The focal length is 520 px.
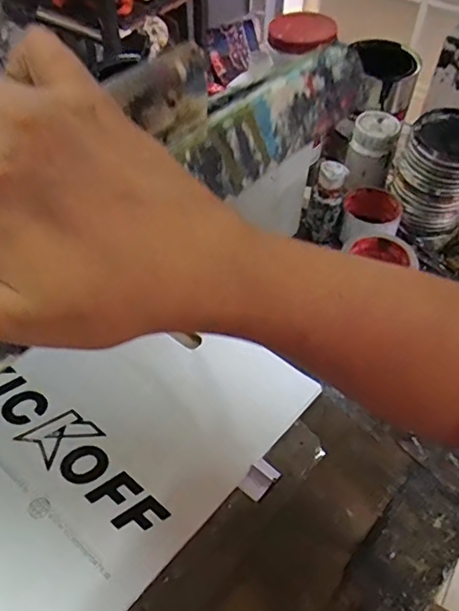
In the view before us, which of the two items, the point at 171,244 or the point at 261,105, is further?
the point at 261,105

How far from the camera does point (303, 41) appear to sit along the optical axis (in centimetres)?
76.9

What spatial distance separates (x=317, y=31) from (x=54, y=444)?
64.5 centimetres

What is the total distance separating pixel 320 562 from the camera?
480 mm

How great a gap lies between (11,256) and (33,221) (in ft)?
0.046

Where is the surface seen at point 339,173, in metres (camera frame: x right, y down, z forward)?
(0.134, -0.159, 0.650)

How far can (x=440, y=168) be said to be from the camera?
0.650m

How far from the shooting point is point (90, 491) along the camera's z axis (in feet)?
1.678

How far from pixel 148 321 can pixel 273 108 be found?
15.1cm

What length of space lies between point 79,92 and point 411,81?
0.684 metres

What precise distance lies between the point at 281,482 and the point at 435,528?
0.158 meters

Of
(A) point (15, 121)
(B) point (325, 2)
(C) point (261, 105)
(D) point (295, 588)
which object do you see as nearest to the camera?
(A) point (15, 121)

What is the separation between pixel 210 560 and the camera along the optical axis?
18.81 inches

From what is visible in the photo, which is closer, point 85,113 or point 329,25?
point 85,113

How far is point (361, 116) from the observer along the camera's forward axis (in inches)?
28.68

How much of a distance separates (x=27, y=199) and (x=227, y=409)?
42.3 centimetres

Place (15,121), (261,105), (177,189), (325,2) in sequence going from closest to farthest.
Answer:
(15,121) < (177,189) < (261,105) < (325,2)

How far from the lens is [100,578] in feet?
1.513

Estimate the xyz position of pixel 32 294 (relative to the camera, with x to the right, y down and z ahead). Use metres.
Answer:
(-0.068, -0.003, 0.183)

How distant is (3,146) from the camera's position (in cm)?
17.9

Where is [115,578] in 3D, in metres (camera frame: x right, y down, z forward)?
(-0.104, 0.251, 0.461)

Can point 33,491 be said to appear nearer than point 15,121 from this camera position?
No

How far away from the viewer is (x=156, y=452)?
54.4 centimetres
